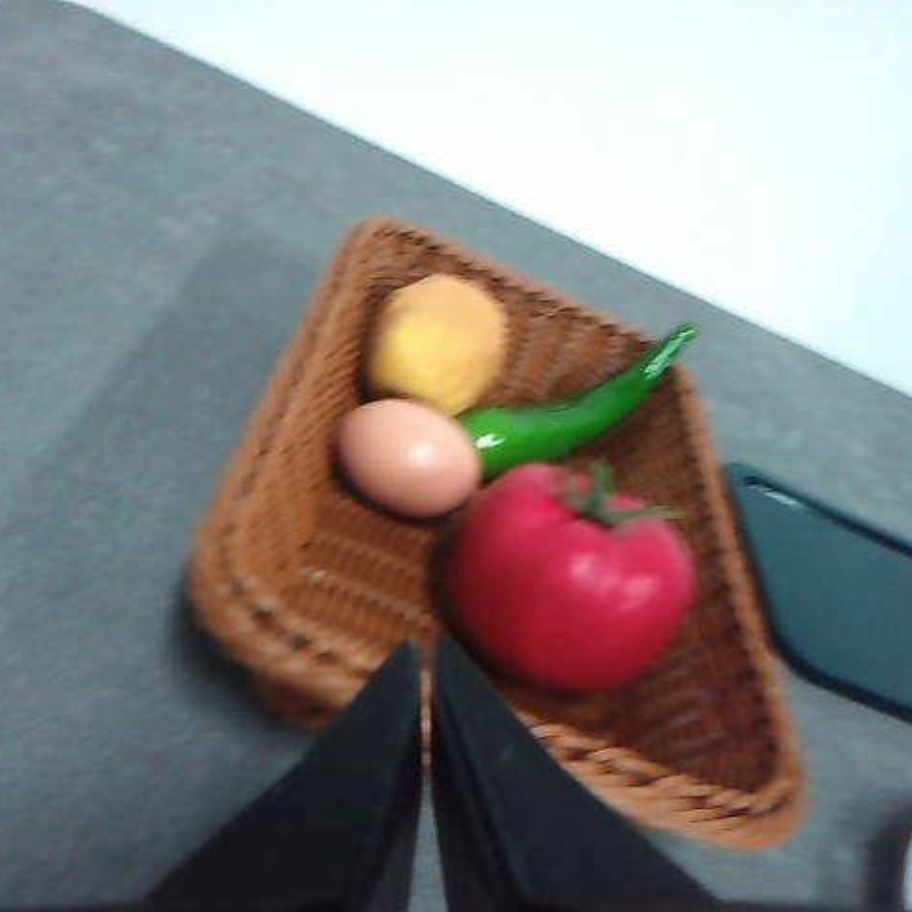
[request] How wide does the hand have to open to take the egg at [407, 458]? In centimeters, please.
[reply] 5.7 centimeters.
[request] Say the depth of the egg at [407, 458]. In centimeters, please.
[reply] 33.0 centimeters.
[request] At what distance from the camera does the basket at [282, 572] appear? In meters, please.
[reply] 0.302 meters.
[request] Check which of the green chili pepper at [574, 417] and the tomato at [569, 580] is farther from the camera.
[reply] The green chili pepper.
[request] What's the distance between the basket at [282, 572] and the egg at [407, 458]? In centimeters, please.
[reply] 6.5 centimeters.
